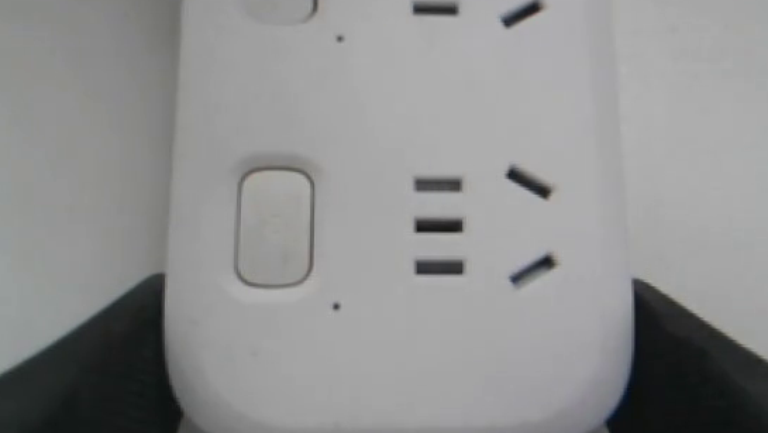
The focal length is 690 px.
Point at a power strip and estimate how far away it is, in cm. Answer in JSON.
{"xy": [395, 148], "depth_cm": 9.6}
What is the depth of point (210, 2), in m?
0.101
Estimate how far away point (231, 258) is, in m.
0.092
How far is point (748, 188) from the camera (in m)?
0.137
